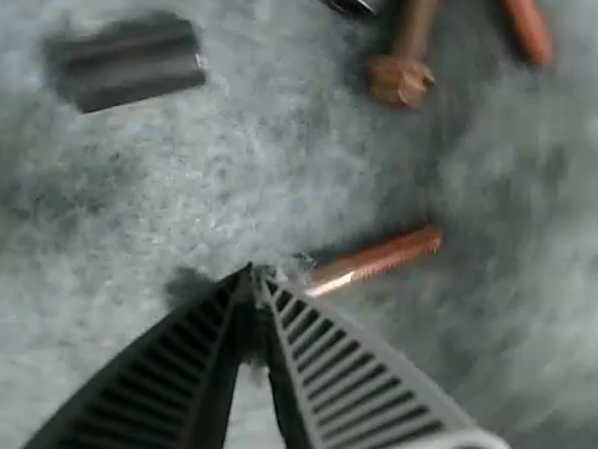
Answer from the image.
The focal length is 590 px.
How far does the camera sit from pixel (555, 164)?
182 mm
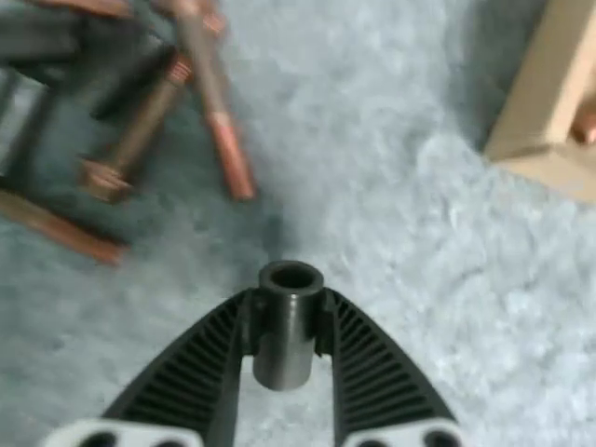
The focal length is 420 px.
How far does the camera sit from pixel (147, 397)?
81 mm
